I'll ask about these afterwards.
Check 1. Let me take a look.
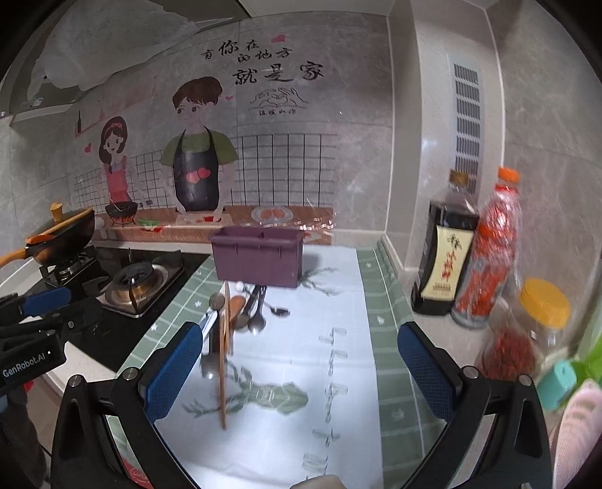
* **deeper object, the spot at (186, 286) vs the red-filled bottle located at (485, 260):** The spot at (186, 286).
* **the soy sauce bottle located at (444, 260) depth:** 33.2 centimetres.
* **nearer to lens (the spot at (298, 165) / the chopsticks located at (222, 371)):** The chopsticks located at (222, 371).
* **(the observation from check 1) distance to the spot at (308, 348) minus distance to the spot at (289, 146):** -20.8 centimetres.
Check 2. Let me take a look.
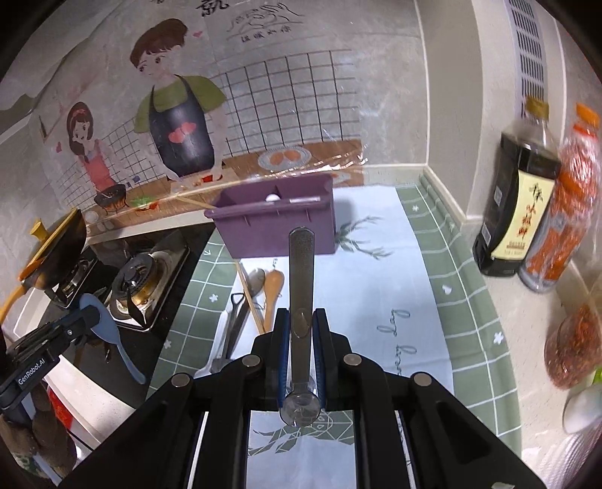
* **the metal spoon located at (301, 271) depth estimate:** 11.1 centimetres.
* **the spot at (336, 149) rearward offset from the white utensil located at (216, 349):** 16.3 centimetres.
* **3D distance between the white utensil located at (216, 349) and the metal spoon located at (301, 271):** 23.4 centimetres.
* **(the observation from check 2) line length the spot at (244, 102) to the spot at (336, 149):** 21.5 centimetres.
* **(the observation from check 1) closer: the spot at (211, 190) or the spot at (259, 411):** The spot at (259, 411).
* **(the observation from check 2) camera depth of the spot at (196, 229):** 49.4 centimetres.
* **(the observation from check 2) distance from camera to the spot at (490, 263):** 25.5 centimetres.
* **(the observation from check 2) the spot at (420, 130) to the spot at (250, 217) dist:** 38.4 centimetres.
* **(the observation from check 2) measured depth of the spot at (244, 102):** 38.2 centimetres.
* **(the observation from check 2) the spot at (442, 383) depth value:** 19.0 centimetres.
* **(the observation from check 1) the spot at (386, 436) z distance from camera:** 19.6 centimetres.
